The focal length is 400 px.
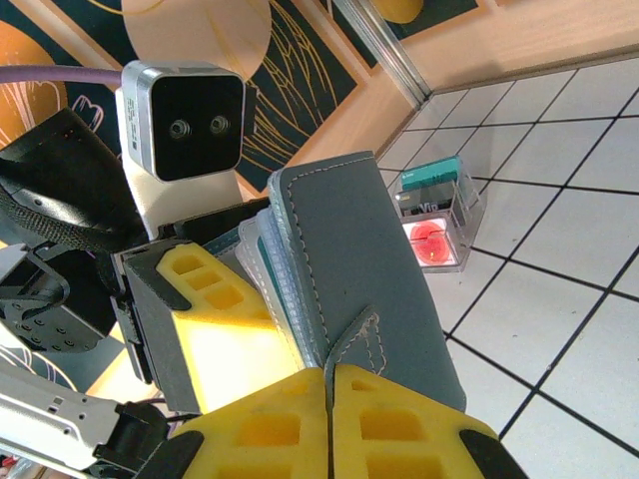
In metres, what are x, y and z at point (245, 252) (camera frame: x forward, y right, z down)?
(0.108, -0.020, 0.003)

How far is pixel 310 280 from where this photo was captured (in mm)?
93

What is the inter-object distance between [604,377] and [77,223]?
354 mm

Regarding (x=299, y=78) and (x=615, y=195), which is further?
(x=299, y=78)

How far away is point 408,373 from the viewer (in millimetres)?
118

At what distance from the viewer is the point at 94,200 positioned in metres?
0.205

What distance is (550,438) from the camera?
0.278m

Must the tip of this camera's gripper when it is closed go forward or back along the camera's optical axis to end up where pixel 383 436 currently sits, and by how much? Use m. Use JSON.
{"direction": "back", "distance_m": 0.022}

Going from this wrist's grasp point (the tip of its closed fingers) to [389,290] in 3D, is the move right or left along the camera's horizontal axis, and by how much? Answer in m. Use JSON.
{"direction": "right", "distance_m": 0.019}

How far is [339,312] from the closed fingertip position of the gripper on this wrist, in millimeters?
18

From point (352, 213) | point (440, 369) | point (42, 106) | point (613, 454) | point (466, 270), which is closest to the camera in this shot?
point (352, 213)

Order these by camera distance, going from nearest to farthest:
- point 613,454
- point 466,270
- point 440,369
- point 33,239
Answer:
point 440,369, point 33,239, point 613,454, point 466,270

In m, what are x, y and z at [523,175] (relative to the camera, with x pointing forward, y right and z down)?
(0.466, 0.243, -0.082)

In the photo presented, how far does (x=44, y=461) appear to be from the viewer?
41.2 centimetres

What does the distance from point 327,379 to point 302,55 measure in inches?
31.16

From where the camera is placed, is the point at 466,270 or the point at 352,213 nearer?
the point at 352,213

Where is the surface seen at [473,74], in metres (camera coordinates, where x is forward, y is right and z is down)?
(0.720, 0.284, -0.311)

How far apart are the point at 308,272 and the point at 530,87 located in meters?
0.617

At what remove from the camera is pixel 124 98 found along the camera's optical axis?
157 mm

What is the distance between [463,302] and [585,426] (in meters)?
0.158

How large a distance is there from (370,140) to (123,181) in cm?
70.6

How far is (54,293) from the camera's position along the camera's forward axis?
245 millimetres

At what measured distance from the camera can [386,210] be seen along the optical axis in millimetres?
125

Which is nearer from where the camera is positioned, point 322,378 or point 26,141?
point 322,378

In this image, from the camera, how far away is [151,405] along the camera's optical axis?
0.497 meters

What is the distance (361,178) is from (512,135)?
0.498m

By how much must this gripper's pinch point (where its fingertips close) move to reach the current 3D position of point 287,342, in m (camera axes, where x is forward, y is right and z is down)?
(0.009, -0.010, -0.009)
